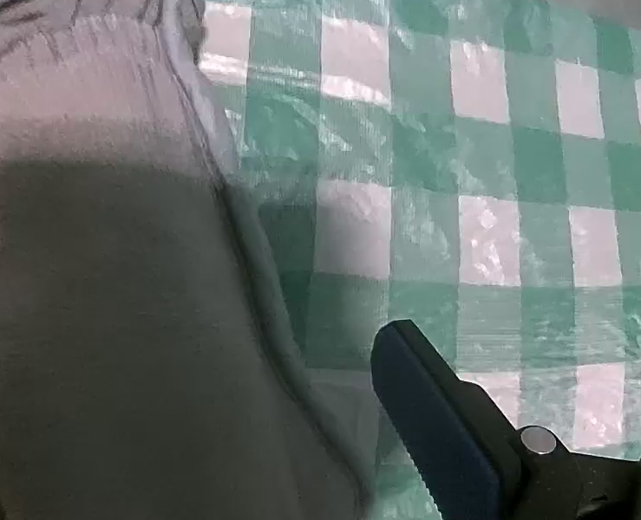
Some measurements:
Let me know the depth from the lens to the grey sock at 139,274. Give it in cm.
From the lens, the grey sock at 139,274 is about 12.1 centimetres away.

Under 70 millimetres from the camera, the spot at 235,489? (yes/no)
No.

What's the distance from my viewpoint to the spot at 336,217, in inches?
The distance between the lens and the spot at 336,217 is 7.8 inches.

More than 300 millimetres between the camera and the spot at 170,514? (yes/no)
No.

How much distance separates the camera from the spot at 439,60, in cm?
From the viewpoint of this photo, the spot at 439,60 is 21.8 centimetres away.

